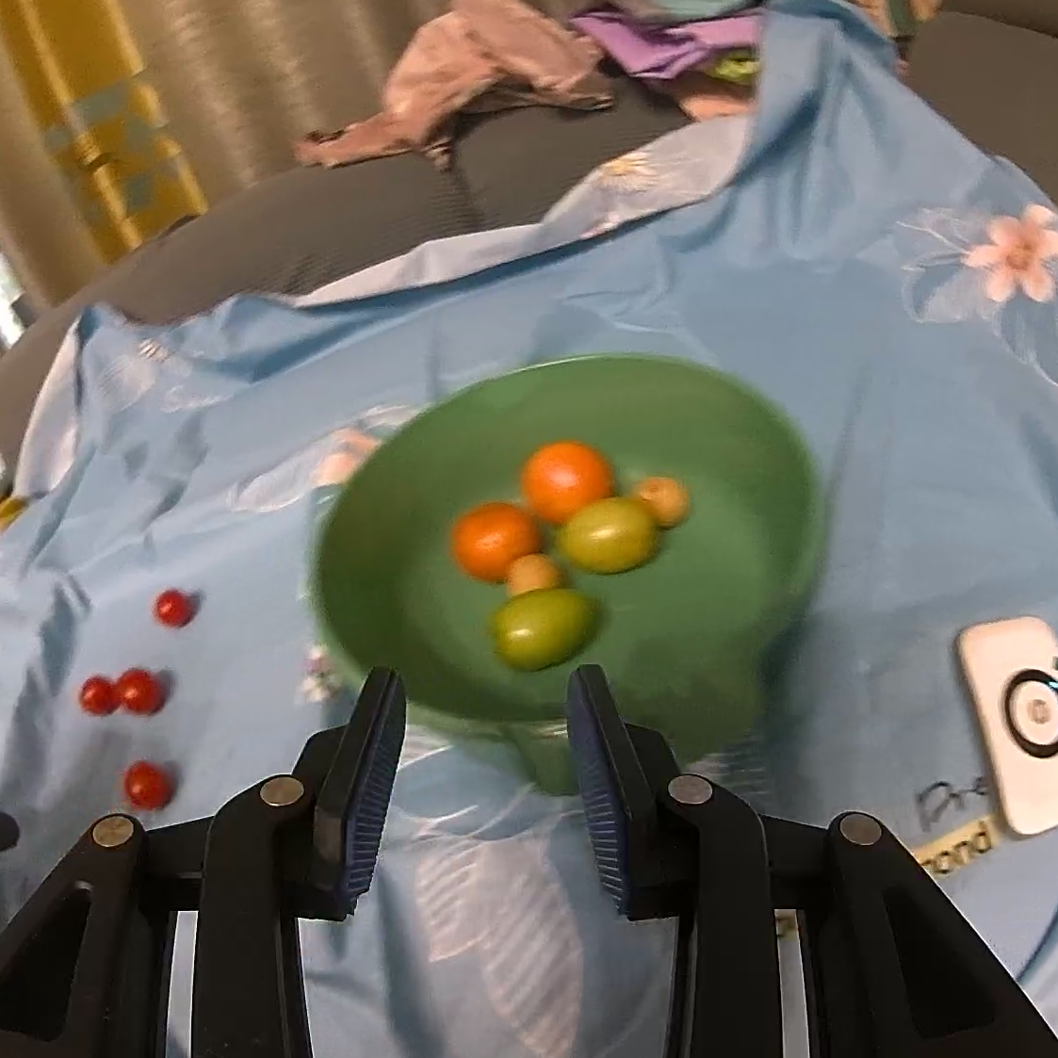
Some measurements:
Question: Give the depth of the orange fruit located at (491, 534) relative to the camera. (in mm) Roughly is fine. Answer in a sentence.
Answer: The orange fruit located at (491, 534) sits about 283 millimeters away.

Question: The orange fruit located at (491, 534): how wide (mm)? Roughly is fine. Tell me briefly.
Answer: 42 millimeters

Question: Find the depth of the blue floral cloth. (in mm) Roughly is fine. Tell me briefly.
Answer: Roughly 447 millimeters.

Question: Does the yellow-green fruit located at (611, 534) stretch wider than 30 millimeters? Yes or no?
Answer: Yes

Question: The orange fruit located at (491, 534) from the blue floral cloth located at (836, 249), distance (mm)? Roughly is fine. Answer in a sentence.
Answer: They're about 469 millimeters apart.

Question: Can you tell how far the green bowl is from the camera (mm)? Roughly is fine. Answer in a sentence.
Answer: Its depth is about 243 millimeters.

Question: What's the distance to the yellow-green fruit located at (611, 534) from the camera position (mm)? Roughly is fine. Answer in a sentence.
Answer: The depth is 265 millimeters.

